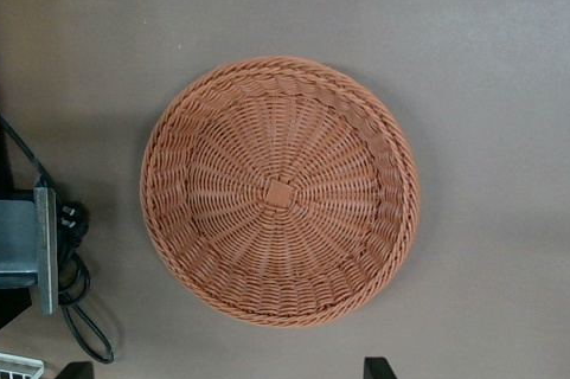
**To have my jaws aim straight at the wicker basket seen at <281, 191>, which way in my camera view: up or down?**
Up.

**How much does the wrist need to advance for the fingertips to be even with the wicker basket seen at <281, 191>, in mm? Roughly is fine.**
360 mm.

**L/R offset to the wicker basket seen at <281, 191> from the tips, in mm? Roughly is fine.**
Right 3 mm.

